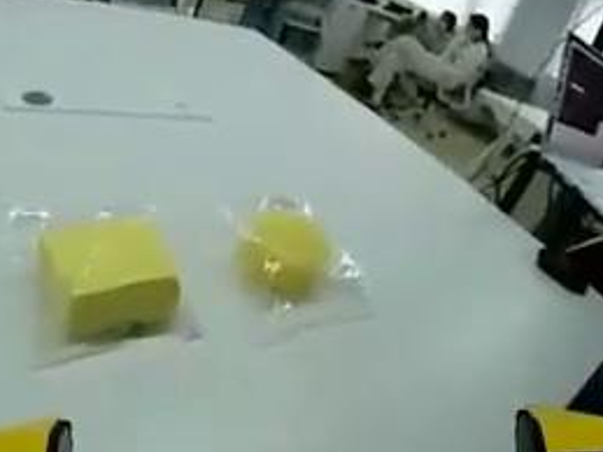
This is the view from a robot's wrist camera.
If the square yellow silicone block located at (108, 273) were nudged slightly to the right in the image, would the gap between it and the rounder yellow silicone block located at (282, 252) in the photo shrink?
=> yes
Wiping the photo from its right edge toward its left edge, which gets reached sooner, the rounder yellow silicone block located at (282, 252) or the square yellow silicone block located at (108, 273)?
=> the rounder yellow silicone block
